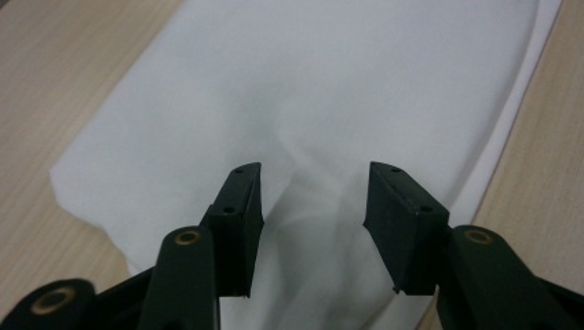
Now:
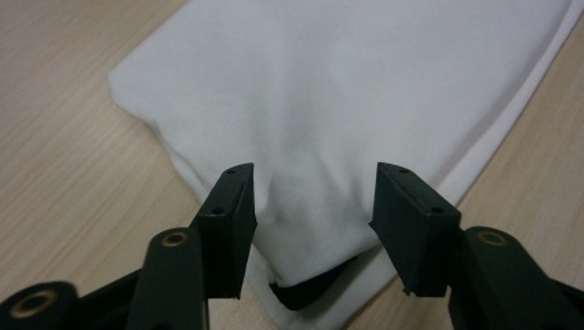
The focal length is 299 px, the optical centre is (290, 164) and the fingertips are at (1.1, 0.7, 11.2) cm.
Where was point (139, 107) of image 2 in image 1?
[84, 209]
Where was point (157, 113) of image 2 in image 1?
[104, 214]
